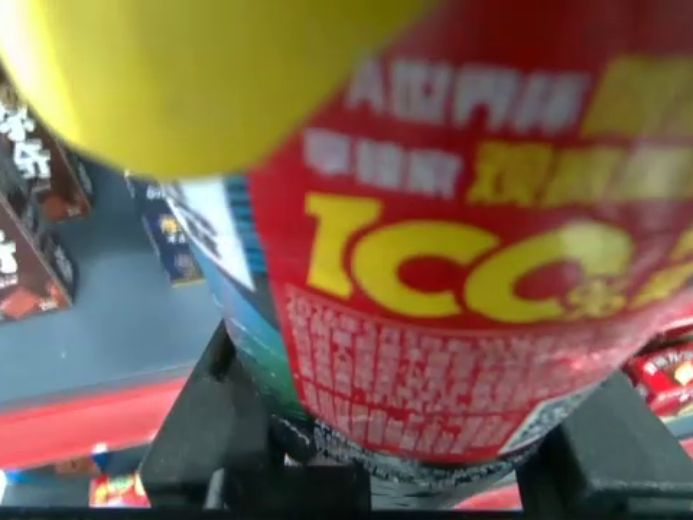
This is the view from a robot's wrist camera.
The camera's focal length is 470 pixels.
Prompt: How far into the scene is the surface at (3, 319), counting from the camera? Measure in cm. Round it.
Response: 33 cm.

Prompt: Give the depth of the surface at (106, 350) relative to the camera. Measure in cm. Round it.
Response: 31 cm.

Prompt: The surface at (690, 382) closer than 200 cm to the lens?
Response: Yes.

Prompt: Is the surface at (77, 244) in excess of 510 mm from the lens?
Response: No.

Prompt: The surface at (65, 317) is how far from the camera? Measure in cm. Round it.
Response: 34 cm.

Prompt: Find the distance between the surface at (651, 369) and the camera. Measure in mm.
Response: 637 mm.

